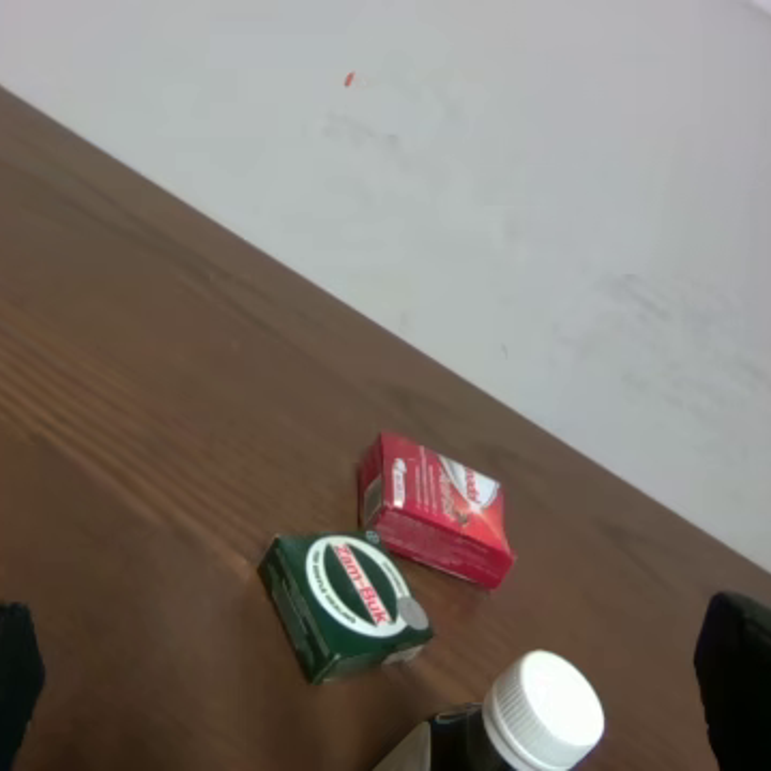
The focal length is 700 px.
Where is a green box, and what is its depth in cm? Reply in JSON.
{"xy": [354, 617], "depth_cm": 30.2}
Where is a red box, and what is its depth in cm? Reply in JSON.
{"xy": [429, 502], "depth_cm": 38.4}
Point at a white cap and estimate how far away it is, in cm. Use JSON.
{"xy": [545, 714], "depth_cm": 19.2}
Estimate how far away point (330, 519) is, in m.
0.391
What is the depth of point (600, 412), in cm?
61.7
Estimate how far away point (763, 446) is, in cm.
59.0
